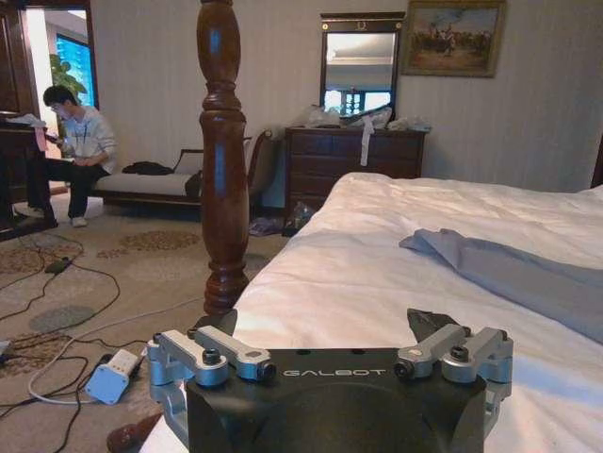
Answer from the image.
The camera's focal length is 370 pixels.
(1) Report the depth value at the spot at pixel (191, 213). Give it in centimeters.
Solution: About 368 cm
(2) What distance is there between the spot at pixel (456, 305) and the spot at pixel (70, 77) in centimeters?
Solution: About 537 cm
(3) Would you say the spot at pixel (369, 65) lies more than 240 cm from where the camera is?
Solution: Yes
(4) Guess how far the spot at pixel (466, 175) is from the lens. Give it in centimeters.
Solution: About 349 cm
